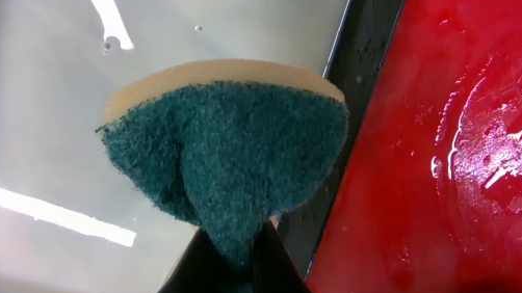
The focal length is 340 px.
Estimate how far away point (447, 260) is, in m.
0.184
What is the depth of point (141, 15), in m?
0.159
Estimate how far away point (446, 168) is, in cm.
17.5
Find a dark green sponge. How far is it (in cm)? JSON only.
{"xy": [225, 148], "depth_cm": 7.4}
